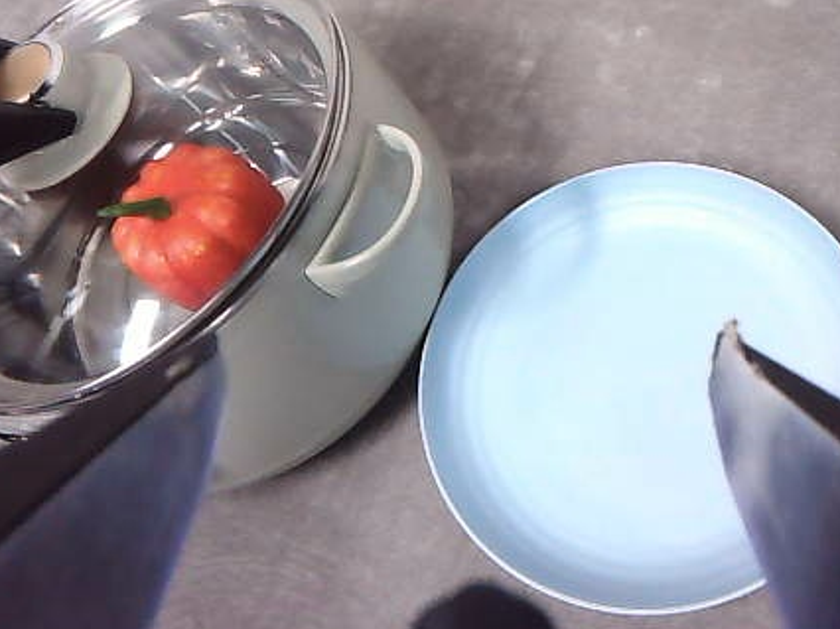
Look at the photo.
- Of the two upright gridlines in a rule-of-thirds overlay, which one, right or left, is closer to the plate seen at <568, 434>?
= right
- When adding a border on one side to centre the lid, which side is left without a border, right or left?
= right
